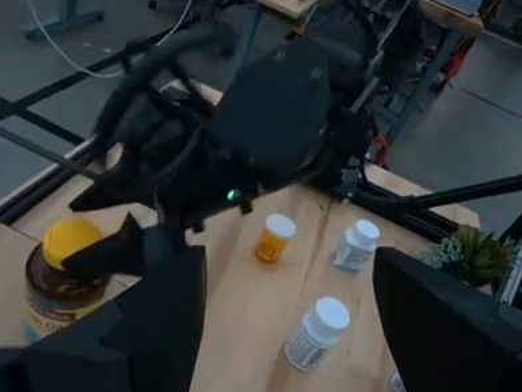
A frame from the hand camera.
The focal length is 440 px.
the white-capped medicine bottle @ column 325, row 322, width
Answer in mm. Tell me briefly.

Maybe 44 millimetres.

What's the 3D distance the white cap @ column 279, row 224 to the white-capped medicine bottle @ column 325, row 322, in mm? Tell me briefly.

181 millimetres or so.

